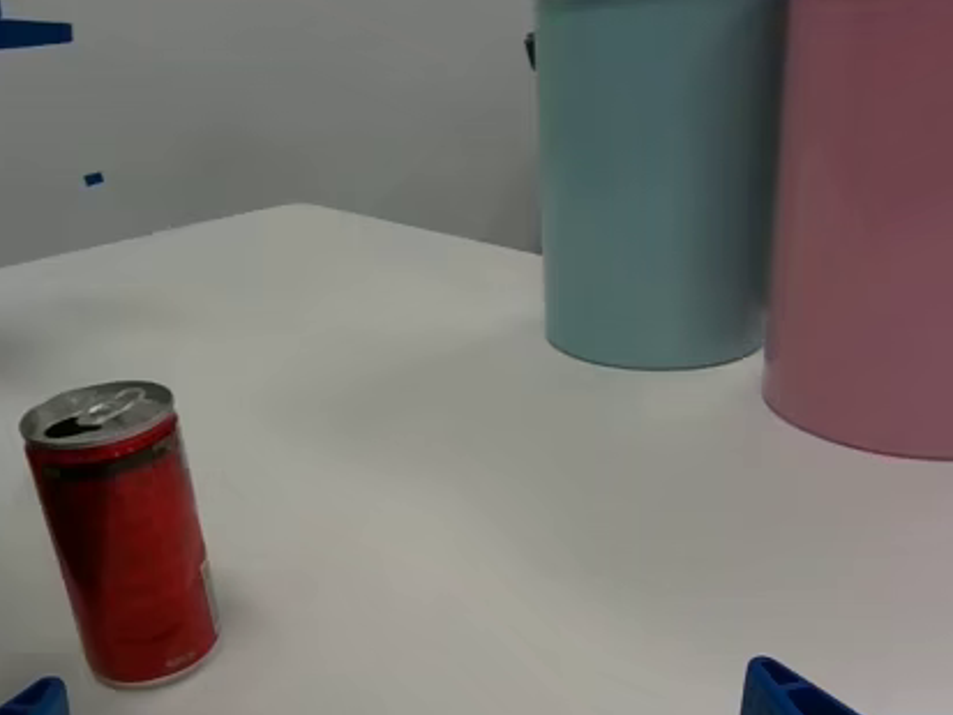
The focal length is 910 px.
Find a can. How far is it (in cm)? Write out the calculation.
Pixel: (123, 533)
Edges: (87, 387), (171, 678)
Apparent size = sqrt((171 - 87)**2 + (678 - 387)**2) = 303 px
True size ~ 11.0 cm
Distance = focal length * true size / apparent size = 910 * 11.0 / 303 = 33.0 cm
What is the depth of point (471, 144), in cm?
194.0
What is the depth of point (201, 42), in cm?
152.8
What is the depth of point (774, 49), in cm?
49.0
